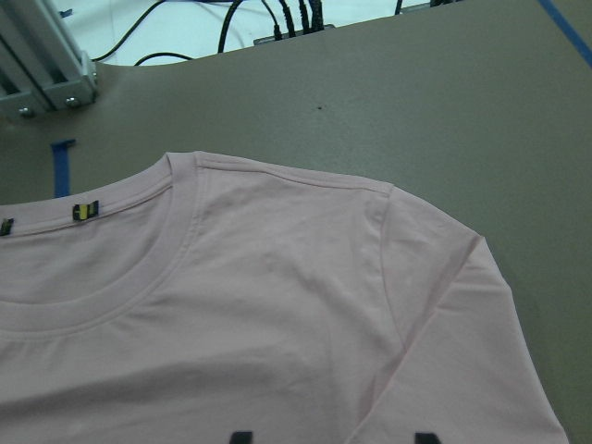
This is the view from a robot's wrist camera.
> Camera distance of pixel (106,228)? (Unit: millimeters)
274 millimeters.
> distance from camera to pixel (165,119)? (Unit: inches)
12 inches.
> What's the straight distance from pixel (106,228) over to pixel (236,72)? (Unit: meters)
0.15 meters.
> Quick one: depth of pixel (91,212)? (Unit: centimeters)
28 centimeters.
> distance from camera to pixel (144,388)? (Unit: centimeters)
23 centimeters.
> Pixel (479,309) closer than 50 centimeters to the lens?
Yep.
